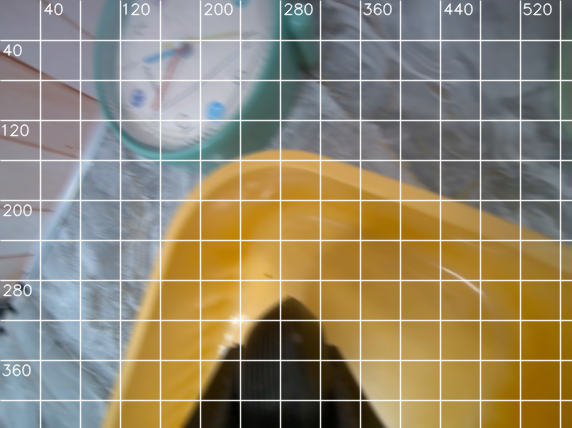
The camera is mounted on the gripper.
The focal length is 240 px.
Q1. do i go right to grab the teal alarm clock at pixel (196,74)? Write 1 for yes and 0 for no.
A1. 0

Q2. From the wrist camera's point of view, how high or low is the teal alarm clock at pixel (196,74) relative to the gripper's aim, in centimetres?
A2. up by 9.5

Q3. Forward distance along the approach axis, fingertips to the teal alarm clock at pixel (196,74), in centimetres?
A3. 8.8

